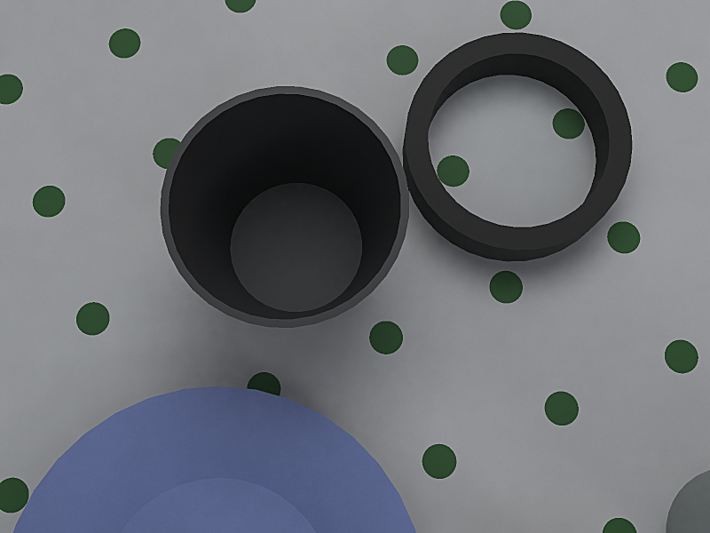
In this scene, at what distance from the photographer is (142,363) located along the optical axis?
16.79 inches

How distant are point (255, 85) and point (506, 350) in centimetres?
16.1

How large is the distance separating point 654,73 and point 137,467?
11.15 inches

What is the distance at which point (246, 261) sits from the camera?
43.1cm

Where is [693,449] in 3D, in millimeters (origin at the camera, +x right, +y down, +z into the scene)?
(142, 76, 420)

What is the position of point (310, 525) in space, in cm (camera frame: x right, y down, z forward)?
(-1.8, 10.6, 41.0)

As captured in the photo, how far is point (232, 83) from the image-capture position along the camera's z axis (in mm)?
451

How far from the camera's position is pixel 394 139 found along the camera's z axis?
1.462ft

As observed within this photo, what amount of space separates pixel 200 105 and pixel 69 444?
15.7 centimetres

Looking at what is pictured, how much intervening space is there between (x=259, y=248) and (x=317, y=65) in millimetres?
89

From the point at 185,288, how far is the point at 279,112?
9.6 centimetres

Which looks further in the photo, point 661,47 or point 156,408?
point 661,47

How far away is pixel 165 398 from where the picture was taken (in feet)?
1.340

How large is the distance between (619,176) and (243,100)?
16.0 centimetres

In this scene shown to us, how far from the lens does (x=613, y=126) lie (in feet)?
1.383

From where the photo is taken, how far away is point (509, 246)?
1.351 feet

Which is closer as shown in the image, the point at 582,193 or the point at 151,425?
the point at 151,425

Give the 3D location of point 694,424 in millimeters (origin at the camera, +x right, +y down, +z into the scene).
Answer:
(143, 66, 422)

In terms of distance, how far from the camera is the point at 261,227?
1.423 feet

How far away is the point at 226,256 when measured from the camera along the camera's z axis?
0.425 metres

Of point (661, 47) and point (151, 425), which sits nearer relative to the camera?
point (151, 425)
